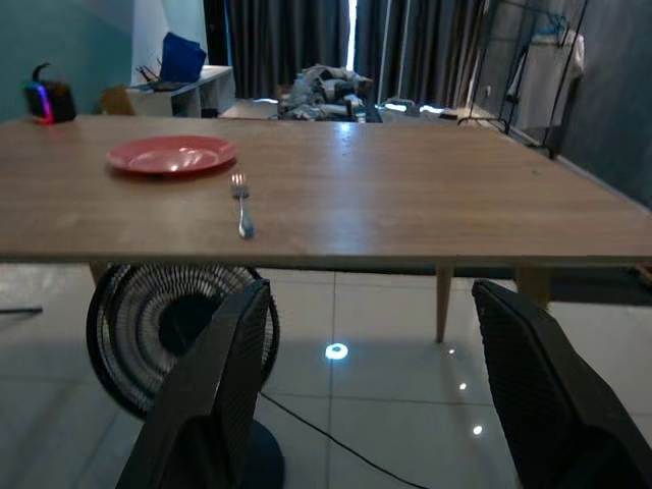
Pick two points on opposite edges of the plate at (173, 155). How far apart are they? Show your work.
True span ≈ 22.5 cm
Edges: (106, 158), (236, 153)
Span in the image = √((236 − 106)² + (158 − 153)²) = 130 px
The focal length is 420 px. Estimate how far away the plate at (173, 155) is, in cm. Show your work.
Distance from the camera = focal length × true span / span in the image = 420 × 22.5 / 130 = 72.7 cm
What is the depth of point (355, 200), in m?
0.634
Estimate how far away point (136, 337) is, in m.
0.743
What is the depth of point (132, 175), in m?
0.714
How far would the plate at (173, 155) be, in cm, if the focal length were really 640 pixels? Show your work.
Distance from the camera = focal length × true span / span in the image = 640 × 22.5 / 130 = 110.8 cm
